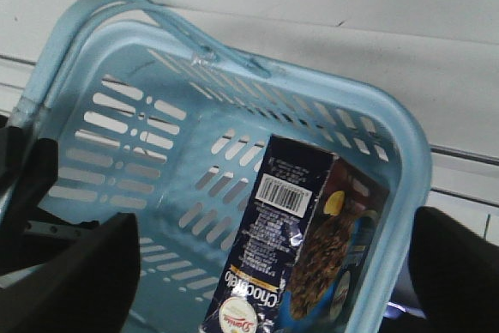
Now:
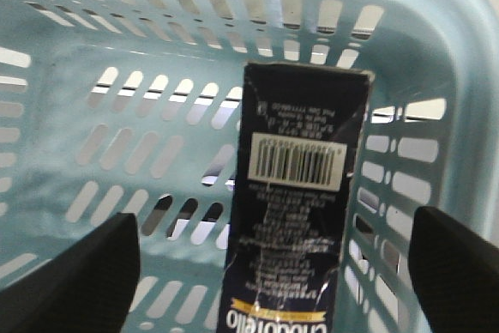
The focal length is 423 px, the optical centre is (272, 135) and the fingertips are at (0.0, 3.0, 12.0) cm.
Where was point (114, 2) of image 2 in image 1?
[234, 91]
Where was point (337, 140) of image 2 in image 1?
[306, 187]
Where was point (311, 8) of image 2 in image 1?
[332, 113]
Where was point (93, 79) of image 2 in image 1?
[218, 134]
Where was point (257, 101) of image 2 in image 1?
[270, 156]
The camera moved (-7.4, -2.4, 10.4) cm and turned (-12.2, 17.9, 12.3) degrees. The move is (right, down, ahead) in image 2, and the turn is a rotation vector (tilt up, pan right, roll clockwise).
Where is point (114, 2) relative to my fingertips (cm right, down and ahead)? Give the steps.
Match in image 1: (234, 91)
Lens distortion: small
With the camera's turn undone = (234, 91) rotated by (12.2, -17.9, -12.3) degrees = (67, 14)
Shift in x = 67 - 114 = -47 px
Pixels from centre = 67 - 272 = -205 px
Depth = (focal length × move right - pixels from centre × move ahead) / shift = (423 × (-7.4) - (-205) × 10.4) / (-47) = (-3130.2 - (-2132)) / (-47) = -998.2 / (-47) = 21.2 cm
Right of the camera = (x - centre x) × depth / focal length = (114 - 272) × 21.2 / 423 = -7.9 cm
Down from the camera = (y - centre y) × depth / focal length = (2 - 135) × 21.2 / 423 = -6.7 cm
From the fingertips = (right, down, depth) - fingertips = (-7.9, -6.7, 21.2) - (0.0, 3.0, 12.0) = (-7.9, -9.7, 9.2) cm
Between the fingers? no
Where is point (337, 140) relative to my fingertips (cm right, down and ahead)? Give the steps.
Match in image 1: (306, 187)
Lens distortion: small
With the camera's turn undone = (306, 187) rotated by (12.2, -17.9, -12.3) degrees = (173, 103)
Shift in x = 173 - 337 = -164 px
Pixels from centre = 173 - 272 = -99 px
Depth = (focal length × move right - pixels from centre × move ahead) / shift = (423 × (-7.4) - (-99) × 10.4) / (-164) = (-3130.2 - (-1029.6)) / (-164) = -2100.6 / (-164) = 12.8 cm
Right of the camera = (x - centre x) × depth / focal length = (337 - 272) × 12.8 / 423 = 2.0 cm
Down from the camera = (y - centre y) × depth / focal length = (140 - 135) × 12.8 / 423 = 0.2 cm
From the fingertips = (right, down, depth) - fingertips = (2.0, 0.2, 12.8) - (0.0, 3.0, 12.0) = (2.0, -2.8, 0.8) cm
Between the fingers? no
